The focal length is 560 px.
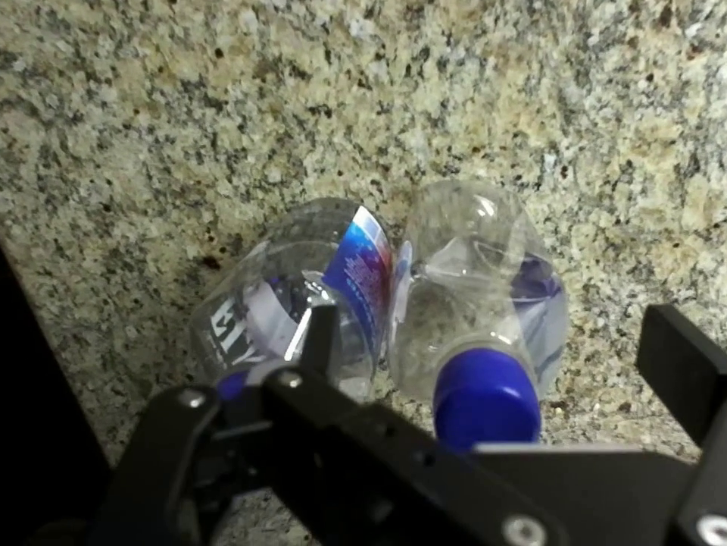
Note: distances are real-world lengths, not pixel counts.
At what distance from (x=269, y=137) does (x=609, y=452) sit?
0.258 meters

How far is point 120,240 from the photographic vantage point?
13.54 inches

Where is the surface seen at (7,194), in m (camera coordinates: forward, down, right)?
(0.342, -0.047, -0.211)

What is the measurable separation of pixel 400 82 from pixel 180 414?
232 mm

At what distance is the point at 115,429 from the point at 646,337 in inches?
14.30

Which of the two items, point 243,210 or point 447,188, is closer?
point 447,188

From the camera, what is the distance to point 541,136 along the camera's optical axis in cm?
29.3

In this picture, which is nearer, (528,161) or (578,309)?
(528,161)

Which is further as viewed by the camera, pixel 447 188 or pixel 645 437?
pixel 645 437

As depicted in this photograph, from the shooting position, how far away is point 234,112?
30.8 cm

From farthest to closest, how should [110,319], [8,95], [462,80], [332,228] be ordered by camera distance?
1. [110,319]
2. [8,95]
3. [462,80]
4. [332,228]

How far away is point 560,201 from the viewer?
0.999 feet

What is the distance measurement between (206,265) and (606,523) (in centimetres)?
29.7

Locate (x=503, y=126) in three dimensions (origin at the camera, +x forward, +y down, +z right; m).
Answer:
(0.293, -0.078, 0.075)

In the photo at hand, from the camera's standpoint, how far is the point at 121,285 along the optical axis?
13.99 inches

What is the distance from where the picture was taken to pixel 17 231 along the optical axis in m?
0.350

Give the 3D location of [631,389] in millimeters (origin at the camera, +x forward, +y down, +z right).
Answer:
(342, 73, 169)

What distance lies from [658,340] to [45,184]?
0.334m

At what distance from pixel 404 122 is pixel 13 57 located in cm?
21.4

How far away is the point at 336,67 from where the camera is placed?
0.961ft

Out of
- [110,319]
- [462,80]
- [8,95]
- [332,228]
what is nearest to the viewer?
[332,228]

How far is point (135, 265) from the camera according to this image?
34.9cm

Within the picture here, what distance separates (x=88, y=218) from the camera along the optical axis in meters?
0.341
